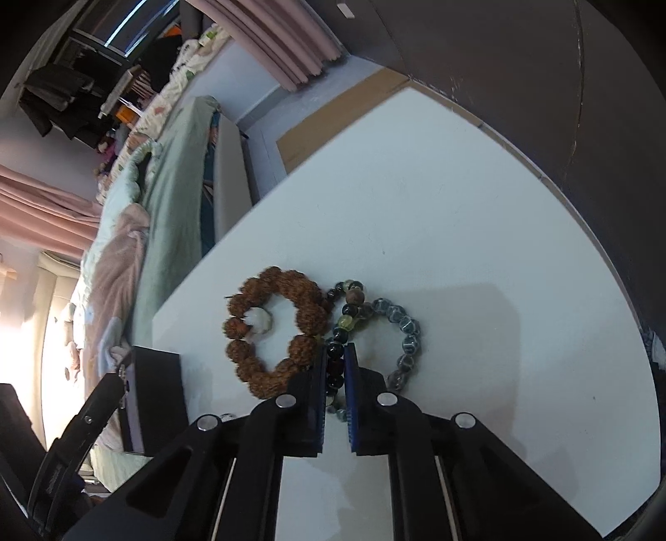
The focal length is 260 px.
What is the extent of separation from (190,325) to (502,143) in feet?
2.748

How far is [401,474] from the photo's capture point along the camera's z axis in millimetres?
47

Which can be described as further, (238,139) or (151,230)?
(238,139)

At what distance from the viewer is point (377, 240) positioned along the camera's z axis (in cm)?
15.4

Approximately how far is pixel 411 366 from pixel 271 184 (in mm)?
1080

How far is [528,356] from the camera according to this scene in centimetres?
9.1

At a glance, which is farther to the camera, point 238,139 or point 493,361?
point 238,139

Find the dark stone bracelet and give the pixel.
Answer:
[375, 321]

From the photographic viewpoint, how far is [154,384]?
0.661 feet

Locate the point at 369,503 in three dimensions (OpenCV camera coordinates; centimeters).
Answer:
(2.1, 12.9, 10.8)

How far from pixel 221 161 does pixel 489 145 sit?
3.180 ft

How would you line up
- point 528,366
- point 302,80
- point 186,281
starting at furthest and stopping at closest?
1. point 302,80
2. point 186,281
3. point 528,366

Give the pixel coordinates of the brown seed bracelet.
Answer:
[275,329]

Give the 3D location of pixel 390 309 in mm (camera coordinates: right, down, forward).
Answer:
(30, 13, 133)

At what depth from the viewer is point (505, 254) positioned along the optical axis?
10.9cm

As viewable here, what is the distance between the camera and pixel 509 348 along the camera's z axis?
0.322 ft

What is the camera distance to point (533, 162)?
472mm

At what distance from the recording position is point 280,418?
7.1cm

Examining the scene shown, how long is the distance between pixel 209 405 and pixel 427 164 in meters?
0.267
